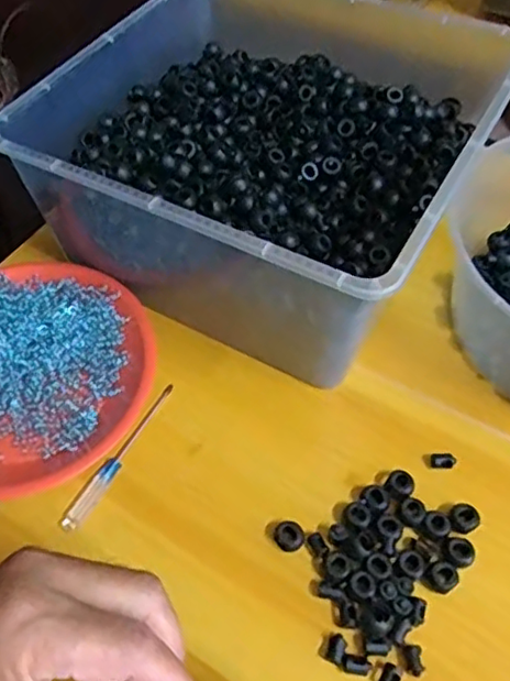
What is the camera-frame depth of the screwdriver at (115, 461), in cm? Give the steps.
Edges: (172, 388), (63, 530)
Real span across the line of sight: about 12.1 cm
Span in the image = sqrt((172 - 63)^2 + (530 - 388)^2) = 179 px
Focal length: about 650 px
Depth = focal length * real span / span in the image = 650 * 12.1 / 179 = 43.9 cm
